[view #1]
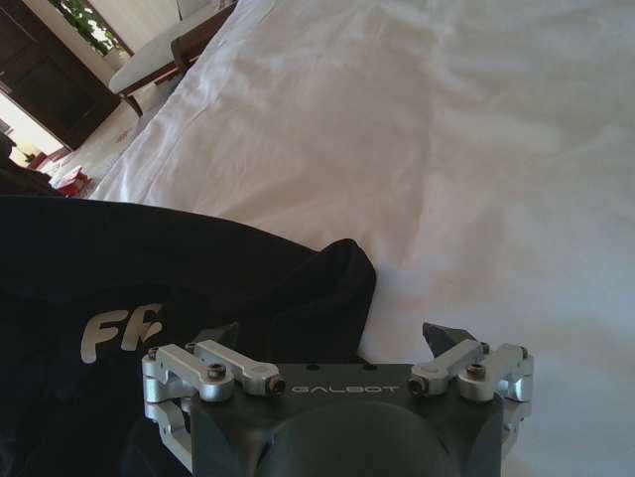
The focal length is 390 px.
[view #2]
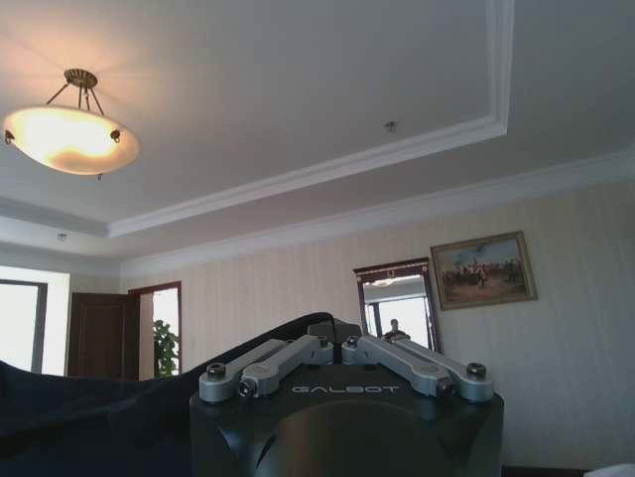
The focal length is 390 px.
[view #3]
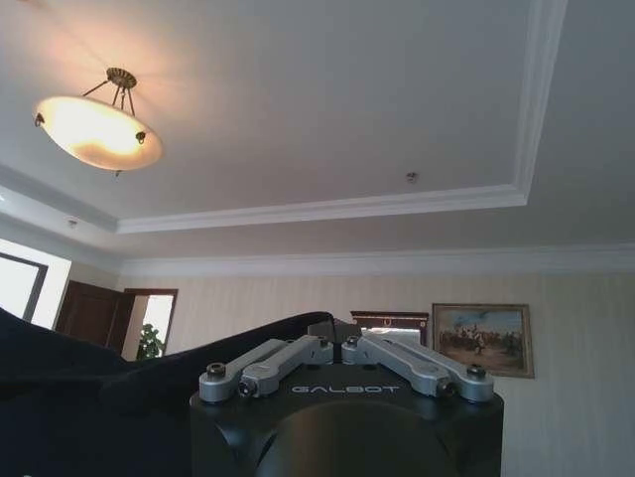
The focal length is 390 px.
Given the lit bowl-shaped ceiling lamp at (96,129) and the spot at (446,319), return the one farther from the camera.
the spot at (446,319)

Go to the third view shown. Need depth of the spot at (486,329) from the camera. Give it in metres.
~3.334 m

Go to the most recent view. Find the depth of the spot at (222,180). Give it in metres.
~2.978 m

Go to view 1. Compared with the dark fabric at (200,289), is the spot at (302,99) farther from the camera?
yes

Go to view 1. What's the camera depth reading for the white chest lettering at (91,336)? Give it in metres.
~0.327 m

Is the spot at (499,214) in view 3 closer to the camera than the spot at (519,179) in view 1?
no

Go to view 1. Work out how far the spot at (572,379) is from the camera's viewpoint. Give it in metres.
~0.181 m

